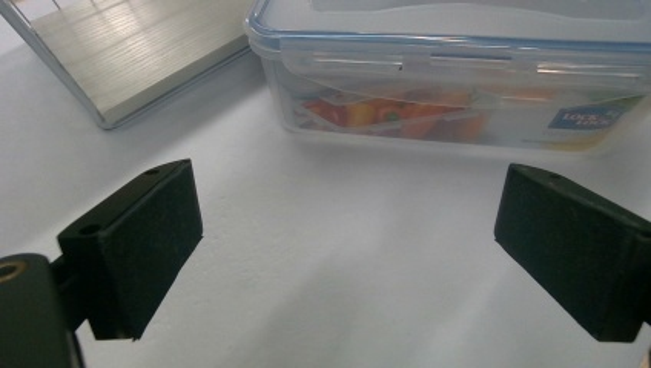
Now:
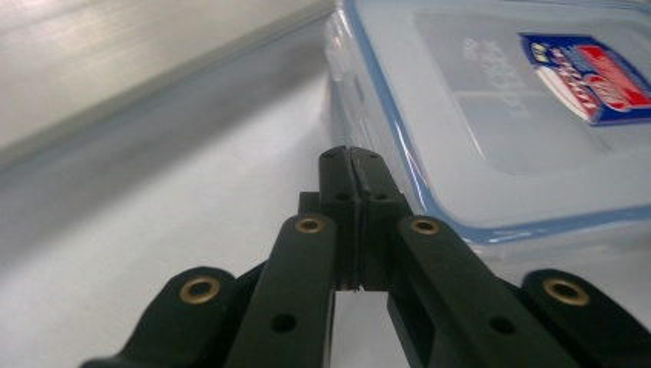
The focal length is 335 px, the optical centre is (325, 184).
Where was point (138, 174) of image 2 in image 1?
[218, 107]
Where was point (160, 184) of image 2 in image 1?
[232, 113]
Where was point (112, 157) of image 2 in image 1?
[202, 99]
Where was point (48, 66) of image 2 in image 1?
[163, 47]
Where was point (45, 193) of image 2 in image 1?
[162, 122]
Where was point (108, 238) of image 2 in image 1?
[199, 145]
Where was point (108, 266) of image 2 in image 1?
[199, 159]
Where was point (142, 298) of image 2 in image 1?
[220, 177]
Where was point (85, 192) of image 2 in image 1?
[185, 120]
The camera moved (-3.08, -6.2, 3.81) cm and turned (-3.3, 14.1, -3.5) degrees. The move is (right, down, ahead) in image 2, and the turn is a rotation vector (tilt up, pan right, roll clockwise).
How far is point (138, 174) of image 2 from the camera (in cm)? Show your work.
In image 1: (218, 107)
Lens distortion: small
With the camera's turn undone = (218, 107) rotated by (3.3, -14.1, 3.5) degrees = (121, 66)
Disparity in y = 66 - 174 = -108 px
Pixels from centre = 66 - 184 = -118 px
Depth = (focal length * move down - pixels from centre * move ahead) / disparity = (335 * (-6.2) - (-118) * 3.81) / (-108) = (-2077 - (-449.58)) / (-108) = -1627.42 / (-108) = 15.1 cm
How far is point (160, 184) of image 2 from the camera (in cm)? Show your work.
In image 1: (232, 113)
Lens distortion: small
With the camera's turn undone = (232, 113) rotated by (3.3, -14.1, 3.5) degrees = (138, 75)
Disparity in y = 75 - 184 = -109 px
Pixels from centre = 75 - 184 = -109 px
Depth = (focal length * move down - pixels from centre * move ahead) / disparity = (335 * (-6.2) - (-109) * 3.81) / (-109) = (-2077 - (-415.29)) / (-109) = -1661.71 / (-109) = 15.2 cm
